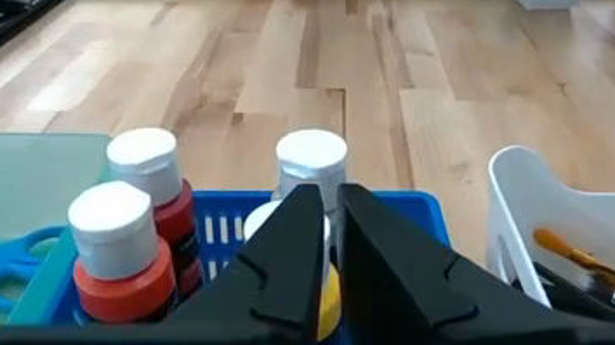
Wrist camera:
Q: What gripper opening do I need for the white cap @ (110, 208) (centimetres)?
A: ~2.4 centimetres.
